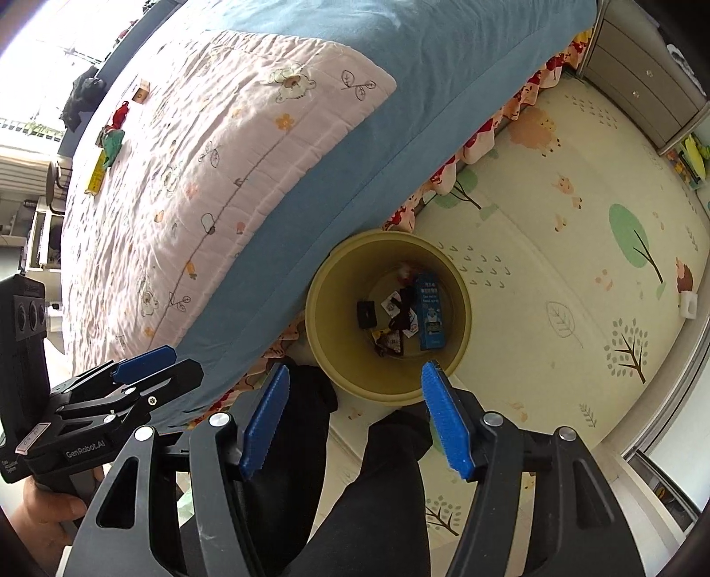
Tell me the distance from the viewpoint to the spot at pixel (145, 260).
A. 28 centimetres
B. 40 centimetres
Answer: A
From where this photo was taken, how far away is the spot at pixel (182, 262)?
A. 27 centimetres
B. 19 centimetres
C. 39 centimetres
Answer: A
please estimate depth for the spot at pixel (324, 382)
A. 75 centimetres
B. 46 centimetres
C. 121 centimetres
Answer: A
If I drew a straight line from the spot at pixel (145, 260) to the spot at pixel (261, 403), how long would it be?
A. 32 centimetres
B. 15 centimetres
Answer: A
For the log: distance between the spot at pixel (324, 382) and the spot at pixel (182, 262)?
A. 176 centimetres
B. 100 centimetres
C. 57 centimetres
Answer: C
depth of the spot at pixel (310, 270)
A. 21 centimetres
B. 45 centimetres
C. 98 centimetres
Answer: B
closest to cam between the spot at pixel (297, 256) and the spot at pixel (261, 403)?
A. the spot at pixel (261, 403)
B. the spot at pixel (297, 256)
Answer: A
